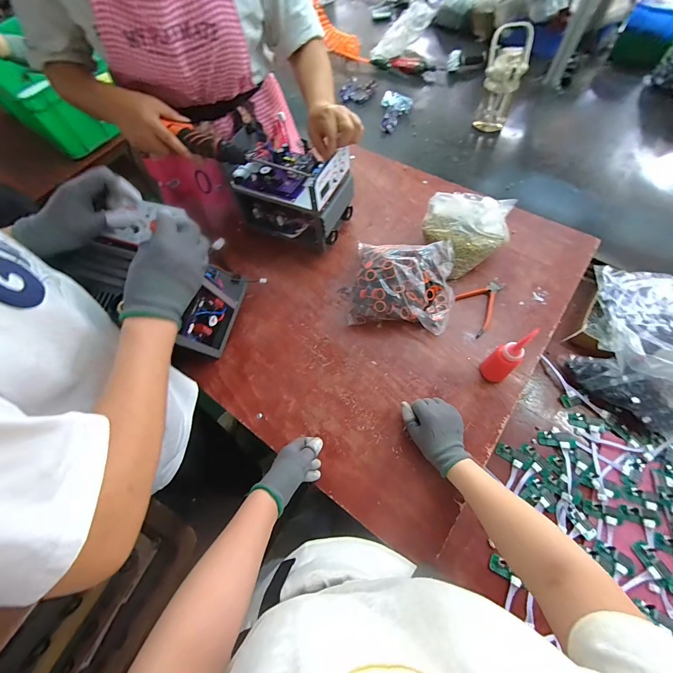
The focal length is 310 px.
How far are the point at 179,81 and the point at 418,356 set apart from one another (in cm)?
71.2

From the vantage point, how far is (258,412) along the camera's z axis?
1.944 feet

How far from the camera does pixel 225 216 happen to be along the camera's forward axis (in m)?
0.86

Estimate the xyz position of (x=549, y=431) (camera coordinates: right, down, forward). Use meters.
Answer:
(0.420, 0.188, 0.621)

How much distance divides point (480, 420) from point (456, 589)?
347mm

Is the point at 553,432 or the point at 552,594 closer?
the point at 552,594

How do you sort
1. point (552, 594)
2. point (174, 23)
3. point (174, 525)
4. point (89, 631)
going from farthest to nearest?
point (174, 525)
point (89, 631)
point (174, 23)
point (552, 594)

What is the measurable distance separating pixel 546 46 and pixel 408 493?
160.3 centimetres

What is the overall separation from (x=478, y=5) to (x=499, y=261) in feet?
4.04

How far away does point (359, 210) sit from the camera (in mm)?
809

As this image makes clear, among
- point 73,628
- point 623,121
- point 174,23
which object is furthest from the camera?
point 623,121

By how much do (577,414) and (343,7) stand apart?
1.95 m

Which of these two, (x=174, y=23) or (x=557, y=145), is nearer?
(x=174, y=23)

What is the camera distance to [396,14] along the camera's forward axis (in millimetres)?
1396

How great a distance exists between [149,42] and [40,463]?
2.344 ft

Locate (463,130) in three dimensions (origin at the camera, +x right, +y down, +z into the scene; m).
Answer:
(0.412, -0.672, 1.023)

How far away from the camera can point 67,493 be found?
241mm

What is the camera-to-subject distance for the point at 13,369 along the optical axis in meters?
0.28

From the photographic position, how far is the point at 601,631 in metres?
0.26

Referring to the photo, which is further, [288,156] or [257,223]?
[257,223]

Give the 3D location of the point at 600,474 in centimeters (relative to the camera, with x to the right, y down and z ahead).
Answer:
(48.8, 25.5, 58.1)

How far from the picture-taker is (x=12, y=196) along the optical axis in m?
0.79

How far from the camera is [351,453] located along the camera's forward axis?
55.1 centimetres
